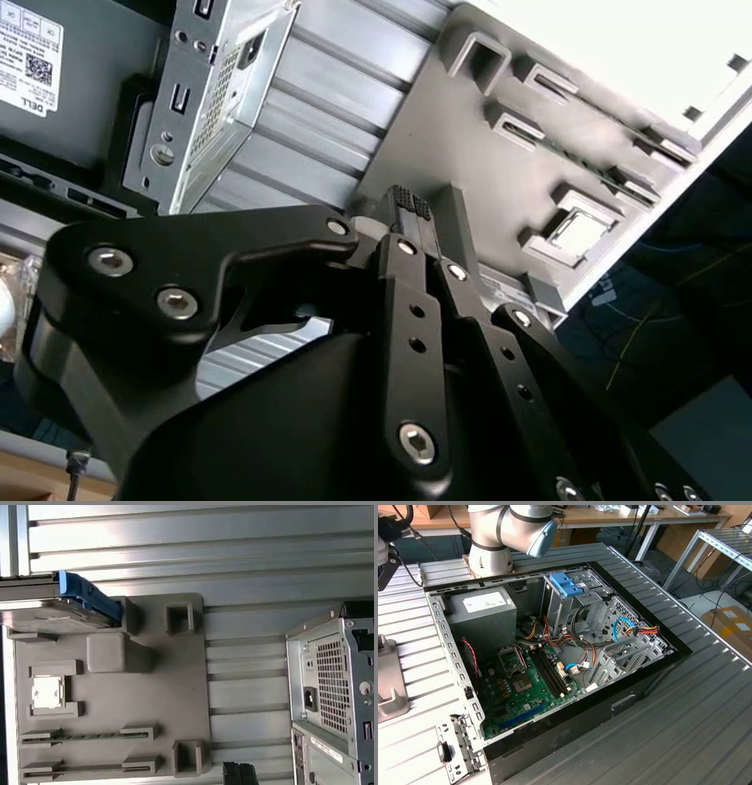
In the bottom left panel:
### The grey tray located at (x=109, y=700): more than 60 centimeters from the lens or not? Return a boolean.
False

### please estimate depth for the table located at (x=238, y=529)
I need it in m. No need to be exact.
Approximately 0.38 meters

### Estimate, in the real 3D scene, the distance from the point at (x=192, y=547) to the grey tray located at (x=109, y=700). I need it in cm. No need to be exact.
Approximately 20 centimeters

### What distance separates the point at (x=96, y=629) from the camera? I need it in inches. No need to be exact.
Approximately 14 inches

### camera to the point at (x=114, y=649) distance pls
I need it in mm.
Approximately 235 millimeters

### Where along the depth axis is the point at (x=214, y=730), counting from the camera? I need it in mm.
Approximately 368 millimeters

